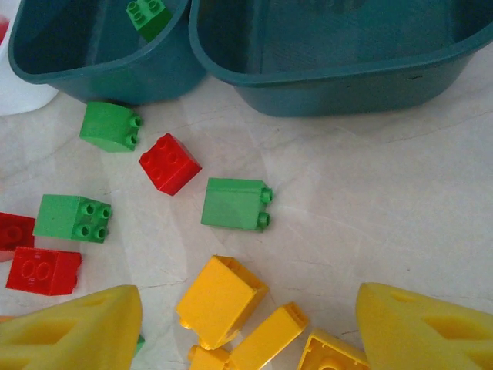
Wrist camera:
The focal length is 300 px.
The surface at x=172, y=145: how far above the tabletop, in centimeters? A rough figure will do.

2

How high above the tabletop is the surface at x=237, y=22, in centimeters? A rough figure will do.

2

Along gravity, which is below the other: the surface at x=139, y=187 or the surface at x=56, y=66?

surface at x=139, y=187

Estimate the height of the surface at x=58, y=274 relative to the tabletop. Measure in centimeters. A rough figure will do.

2

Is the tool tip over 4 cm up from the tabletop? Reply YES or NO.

YES.

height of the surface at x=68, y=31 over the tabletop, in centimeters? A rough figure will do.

3

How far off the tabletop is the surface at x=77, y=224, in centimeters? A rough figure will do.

3

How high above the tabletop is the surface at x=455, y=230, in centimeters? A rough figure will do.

0

